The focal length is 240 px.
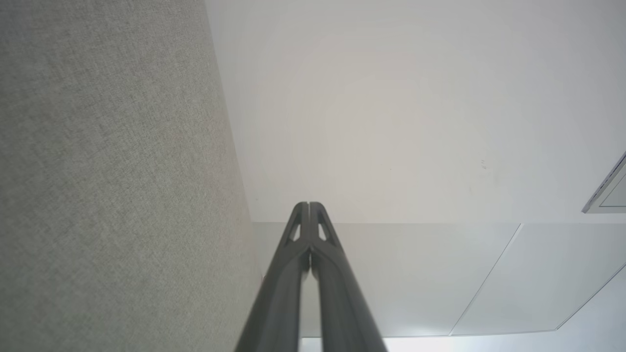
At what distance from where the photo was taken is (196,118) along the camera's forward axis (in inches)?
9.94

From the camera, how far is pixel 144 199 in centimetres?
17.3

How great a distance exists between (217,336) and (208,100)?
0.29m

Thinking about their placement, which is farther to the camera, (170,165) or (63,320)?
(170,165)

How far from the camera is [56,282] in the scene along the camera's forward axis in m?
0.12

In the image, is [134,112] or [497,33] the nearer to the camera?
[134,112]

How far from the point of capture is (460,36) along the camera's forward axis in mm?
440

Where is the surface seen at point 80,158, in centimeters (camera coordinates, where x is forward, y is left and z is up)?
(12.6, 12.5, 0.5)

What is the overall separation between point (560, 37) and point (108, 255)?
0.72 m

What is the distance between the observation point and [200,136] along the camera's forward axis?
0.854 ft

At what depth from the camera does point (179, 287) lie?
0.22 m

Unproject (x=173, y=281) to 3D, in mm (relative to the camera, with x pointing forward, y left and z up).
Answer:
(208, 122, -100)

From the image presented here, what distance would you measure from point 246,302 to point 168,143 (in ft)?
1.11

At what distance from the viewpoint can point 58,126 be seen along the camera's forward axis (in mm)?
115

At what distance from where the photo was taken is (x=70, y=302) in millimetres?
123

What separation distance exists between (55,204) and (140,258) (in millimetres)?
74

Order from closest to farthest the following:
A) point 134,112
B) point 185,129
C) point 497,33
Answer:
point 134,112, point 185,129, point 497,33

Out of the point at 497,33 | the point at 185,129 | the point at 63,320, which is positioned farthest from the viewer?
the point at 497,33

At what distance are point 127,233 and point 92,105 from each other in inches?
3.34

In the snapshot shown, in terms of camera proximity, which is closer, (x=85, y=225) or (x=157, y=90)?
(x=85, y=225)

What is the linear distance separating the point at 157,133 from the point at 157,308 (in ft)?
0.46

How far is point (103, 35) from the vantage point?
5.49 inches

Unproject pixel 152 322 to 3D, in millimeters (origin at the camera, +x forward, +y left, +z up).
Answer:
(185, 126, -123)
